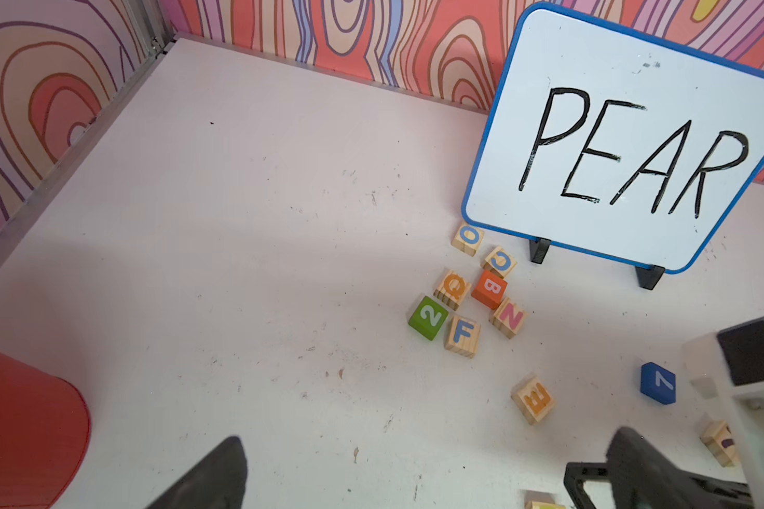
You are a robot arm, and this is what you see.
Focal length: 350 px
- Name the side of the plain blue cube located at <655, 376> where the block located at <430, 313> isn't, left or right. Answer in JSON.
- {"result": "right"}
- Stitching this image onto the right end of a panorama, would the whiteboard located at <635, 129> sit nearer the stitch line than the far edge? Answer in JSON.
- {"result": "no"}
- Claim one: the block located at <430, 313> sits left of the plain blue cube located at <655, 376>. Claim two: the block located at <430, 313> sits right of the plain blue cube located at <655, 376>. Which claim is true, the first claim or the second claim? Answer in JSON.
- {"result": "the first claim"}
